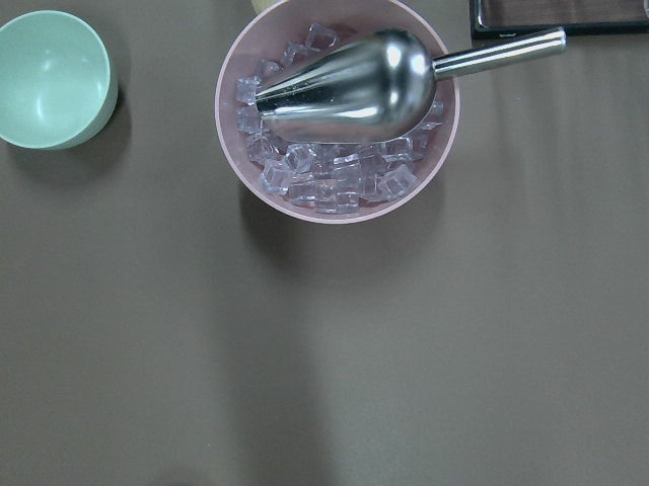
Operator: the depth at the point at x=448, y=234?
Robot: roughly 45.9 cm
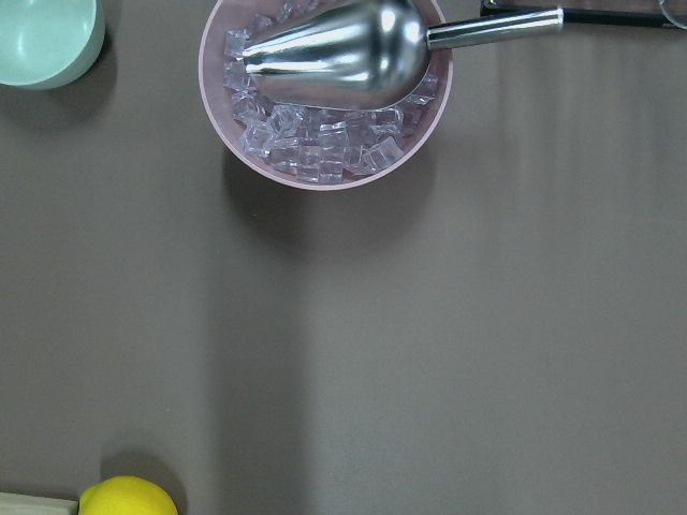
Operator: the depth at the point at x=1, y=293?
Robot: roughly 48.2 cm
